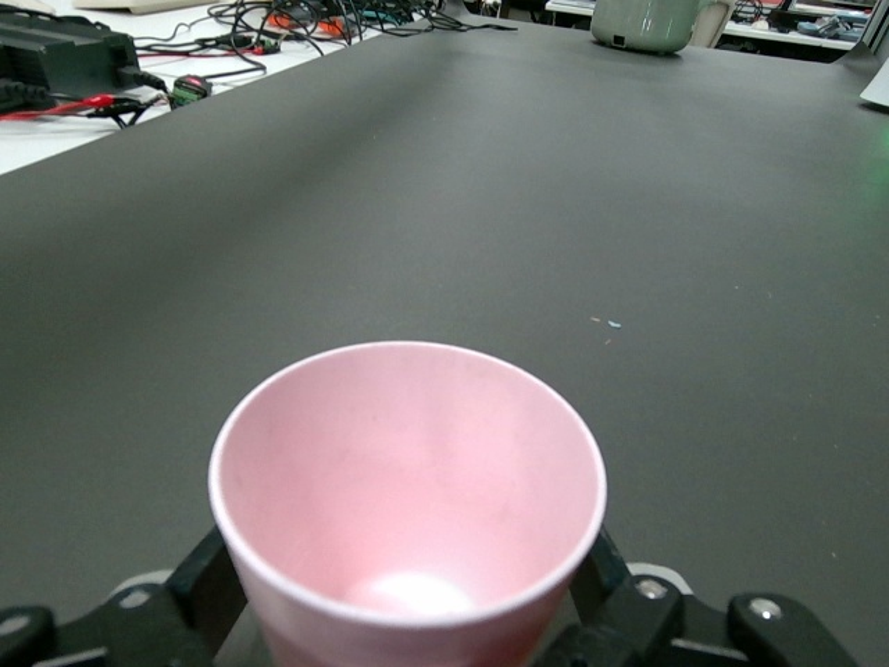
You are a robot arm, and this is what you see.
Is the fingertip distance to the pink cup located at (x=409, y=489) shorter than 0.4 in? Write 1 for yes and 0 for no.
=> 0
